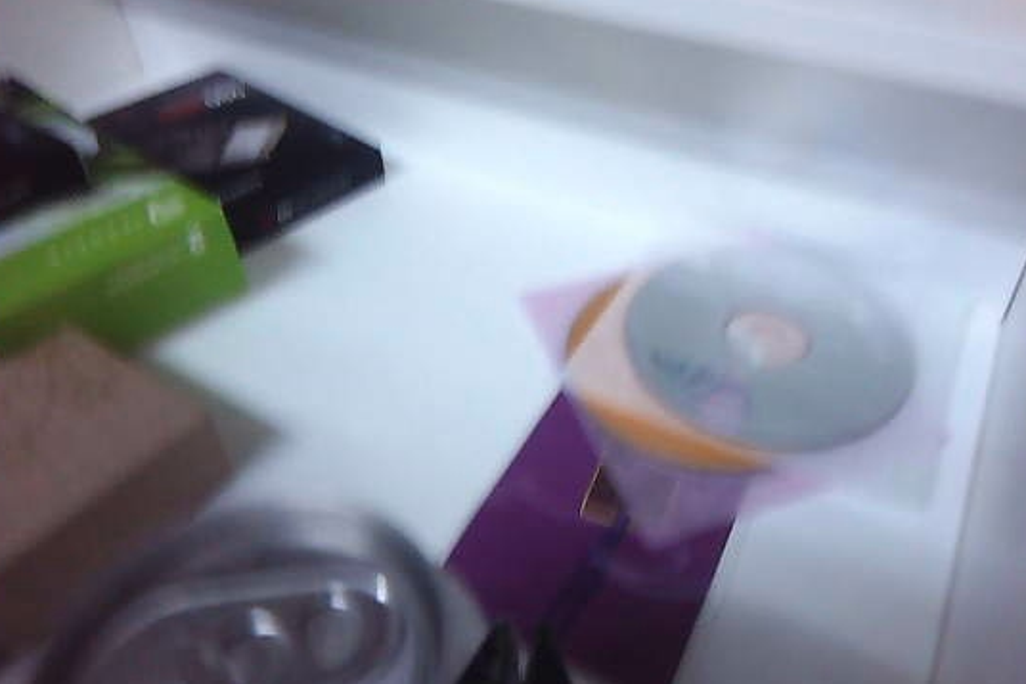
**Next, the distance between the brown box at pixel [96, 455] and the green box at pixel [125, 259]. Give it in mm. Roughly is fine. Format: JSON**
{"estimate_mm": 87}

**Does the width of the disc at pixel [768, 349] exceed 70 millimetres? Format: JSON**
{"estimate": true}

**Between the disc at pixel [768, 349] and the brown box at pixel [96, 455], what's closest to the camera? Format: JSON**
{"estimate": "brown box"}

